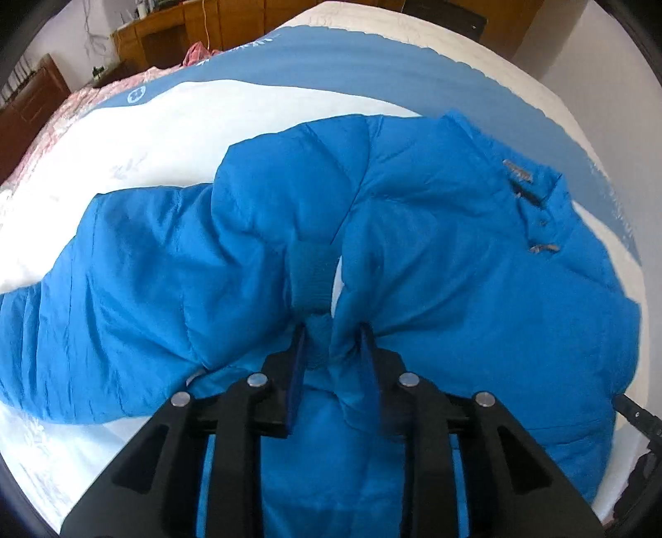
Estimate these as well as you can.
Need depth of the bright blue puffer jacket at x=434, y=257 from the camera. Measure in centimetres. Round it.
about 14 centimetres
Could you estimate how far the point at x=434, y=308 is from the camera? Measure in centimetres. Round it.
about 13 centimetres
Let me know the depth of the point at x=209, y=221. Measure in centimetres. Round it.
about 13 centimetres
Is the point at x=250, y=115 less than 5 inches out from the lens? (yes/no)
no
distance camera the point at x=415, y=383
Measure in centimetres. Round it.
about 8 centimetres
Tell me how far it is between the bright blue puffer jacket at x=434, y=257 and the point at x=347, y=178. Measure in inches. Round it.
about 3 inches
